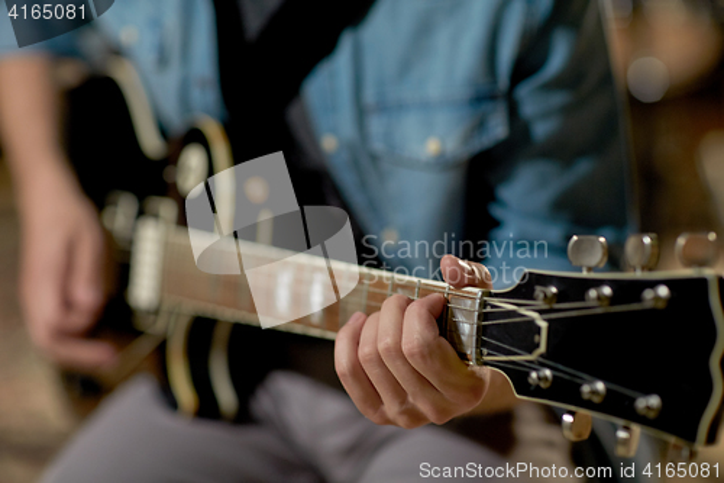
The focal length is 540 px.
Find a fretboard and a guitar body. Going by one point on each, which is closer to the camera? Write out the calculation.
Fretboard: pixel (304, 290), depth ≈ 34.5 cm
Guitar body: pixel (161, 196), depth ≈ 51.2 cm
Compare the depths: 34.5 < 51.2
Closer: fretboard
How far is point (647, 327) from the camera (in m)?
0.259
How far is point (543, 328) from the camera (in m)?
0.278
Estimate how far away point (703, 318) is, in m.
0.246
